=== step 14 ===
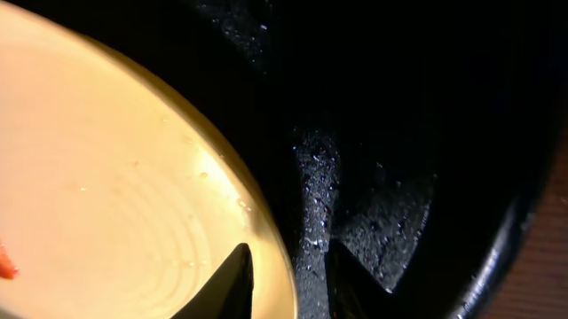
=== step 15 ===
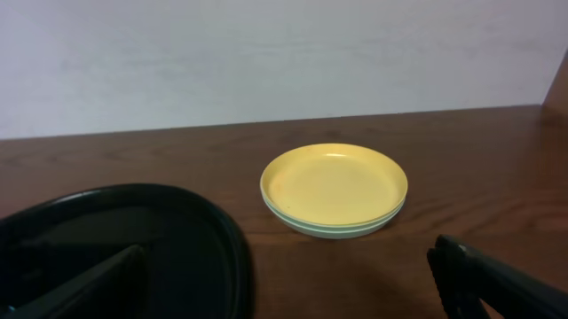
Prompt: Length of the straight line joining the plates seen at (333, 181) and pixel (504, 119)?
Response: 40.8 cm

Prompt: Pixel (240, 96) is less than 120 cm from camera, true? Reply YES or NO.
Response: YES

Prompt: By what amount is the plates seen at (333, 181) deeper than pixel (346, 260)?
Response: 10.7 cm

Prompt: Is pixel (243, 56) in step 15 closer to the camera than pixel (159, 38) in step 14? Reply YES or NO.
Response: NO

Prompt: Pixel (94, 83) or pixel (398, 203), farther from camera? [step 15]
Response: Pixel (94, 83)

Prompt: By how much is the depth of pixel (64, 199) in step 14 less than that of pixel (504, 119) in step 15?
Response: 44.8 cm

